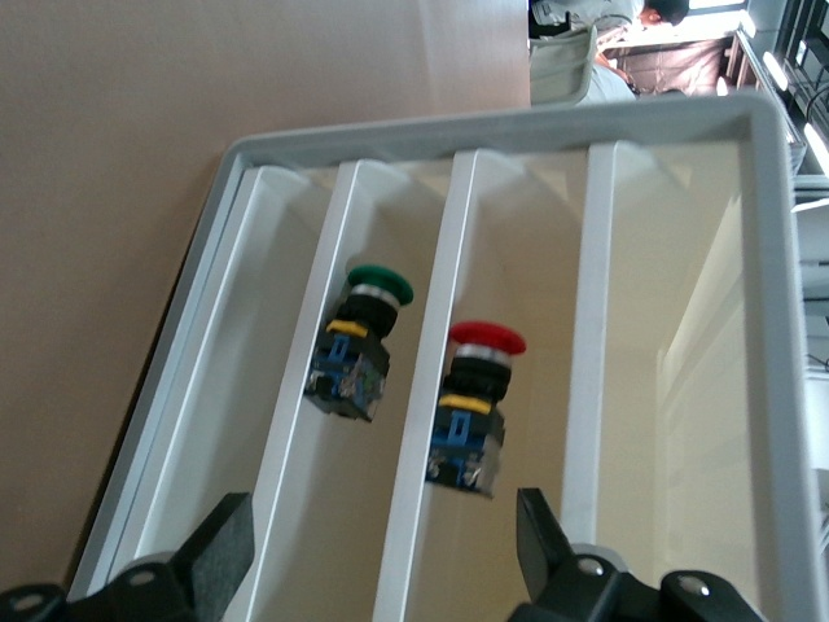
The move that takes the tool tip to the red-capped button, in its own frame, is 40 mm to the right, 48 mm up and 72 mm forward.
